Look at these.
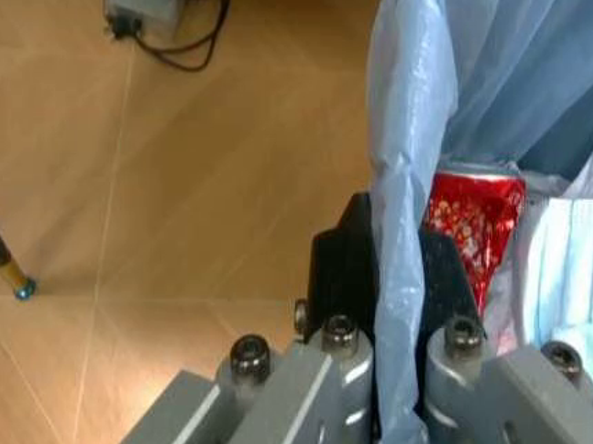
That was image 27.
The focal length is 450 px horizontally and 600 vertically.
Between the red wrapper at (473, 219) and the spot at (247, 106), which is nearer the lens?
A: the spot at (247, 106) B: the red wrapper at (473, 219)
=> B
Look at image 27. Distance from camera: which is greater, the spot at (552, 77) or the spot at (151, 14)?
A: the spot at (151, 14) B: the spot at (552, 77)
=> A
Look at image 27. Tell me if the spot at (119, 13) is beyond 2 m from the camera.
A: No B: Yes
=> A
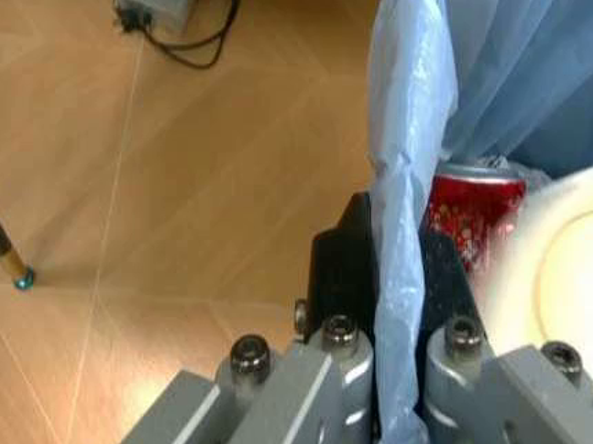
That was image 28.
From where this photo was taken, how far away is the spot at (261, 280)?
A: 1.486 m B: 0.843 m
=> B
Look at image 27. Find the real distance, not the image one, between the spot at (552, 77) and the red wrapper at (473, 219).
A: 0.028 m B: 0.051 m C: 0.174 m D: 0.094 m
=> B
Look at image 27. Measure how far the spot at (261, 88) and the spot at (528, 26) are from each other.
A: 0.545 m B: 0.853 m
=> B
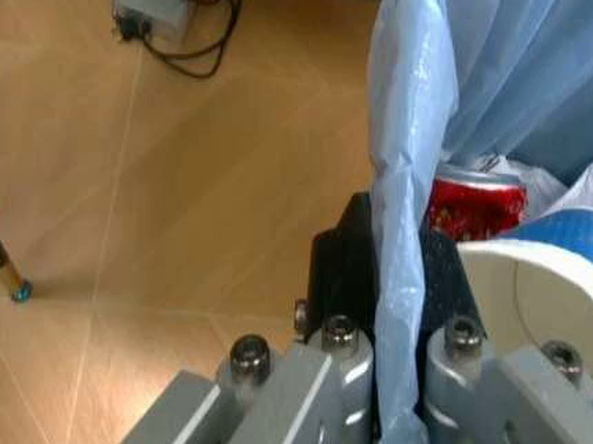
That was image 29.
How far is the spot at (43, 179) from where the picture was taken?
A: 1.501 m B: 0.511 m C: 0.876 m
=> C
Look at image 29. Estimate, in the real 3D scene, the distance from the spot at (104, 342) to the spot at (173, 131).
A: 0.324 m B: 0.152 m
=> A
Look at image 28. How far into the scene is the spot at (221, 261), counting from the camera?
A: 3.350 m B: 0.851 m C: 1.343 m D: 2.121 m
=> B
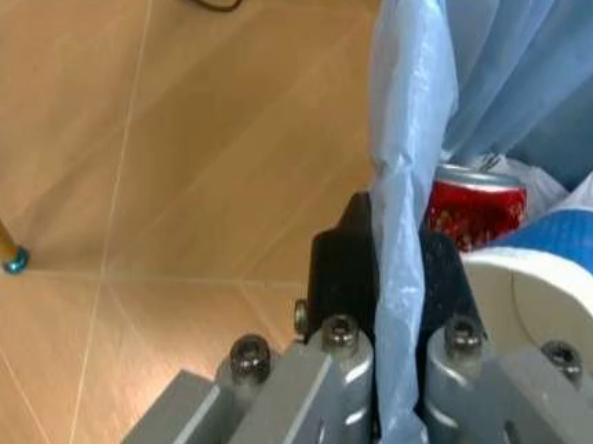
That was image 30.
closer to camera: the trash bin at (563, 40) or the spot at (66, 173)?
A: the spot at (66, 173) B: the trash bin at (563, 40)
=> B
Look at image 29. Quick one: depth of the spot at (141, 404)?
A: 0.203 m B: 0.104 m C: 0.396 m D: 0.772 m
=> D
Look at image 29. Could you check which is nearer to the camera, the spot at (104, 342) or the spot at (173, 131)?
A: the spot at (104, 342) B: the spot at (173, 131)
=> A
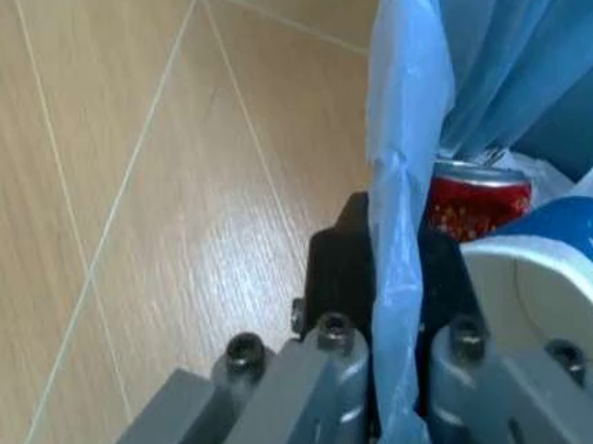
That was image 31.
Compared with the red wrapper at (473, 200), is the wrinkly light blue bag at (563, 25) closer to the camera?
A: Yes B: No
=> A
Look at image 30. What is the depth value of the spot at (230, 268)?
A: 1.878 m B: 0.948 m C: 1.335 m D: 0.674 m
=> D
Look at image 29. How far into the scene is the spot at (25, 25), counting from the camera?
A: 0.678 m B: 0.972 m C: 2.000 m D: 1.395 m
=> B
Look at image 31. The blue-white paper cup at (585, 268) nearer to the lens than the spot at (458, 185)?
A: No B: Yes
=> B
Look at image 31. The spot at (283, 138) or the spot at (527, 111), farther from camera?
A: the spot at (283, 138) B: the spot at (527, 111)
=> A
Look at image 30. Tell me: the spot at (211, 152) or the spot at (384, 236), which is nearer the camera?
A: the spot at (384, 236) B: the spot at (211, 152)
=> A
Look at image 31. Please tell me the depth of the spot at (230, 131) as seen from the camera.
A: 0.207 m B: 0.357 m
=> B
